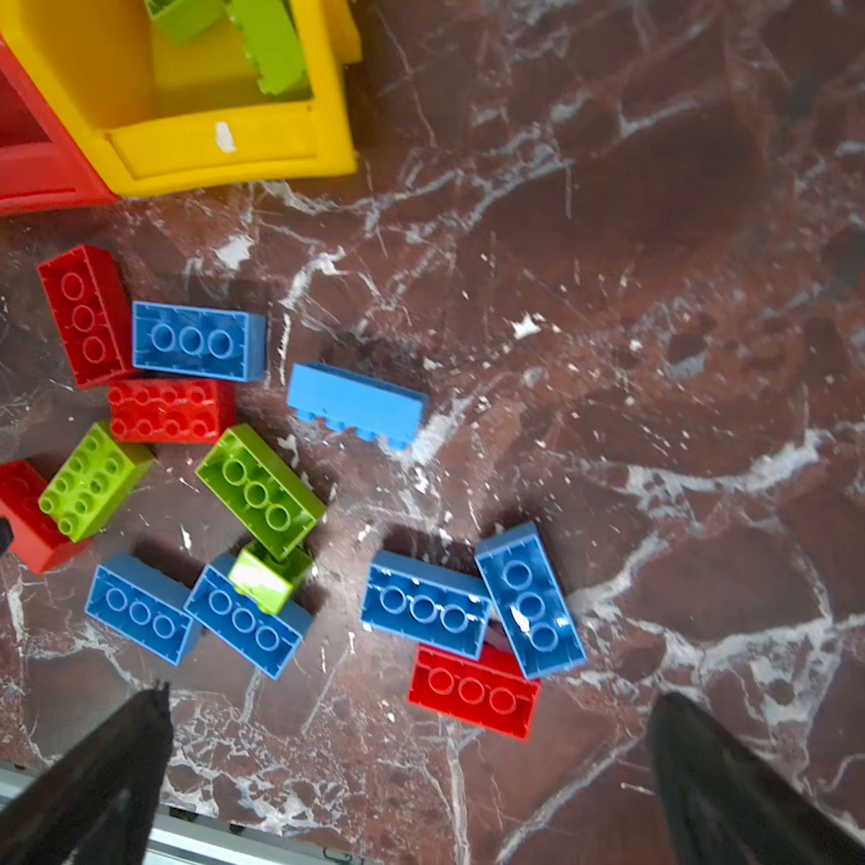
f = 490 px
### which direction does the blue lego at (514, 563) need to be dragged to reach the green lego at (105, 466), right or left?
left

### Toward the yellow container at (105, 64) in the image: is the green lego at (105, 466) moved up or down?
up

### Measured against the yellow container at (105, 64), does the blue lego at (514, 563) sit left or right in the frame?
right

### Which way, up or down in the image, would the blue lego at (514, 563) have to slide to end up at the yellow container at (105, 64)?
up

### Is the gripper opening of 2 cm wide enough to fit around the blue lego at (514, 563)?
no

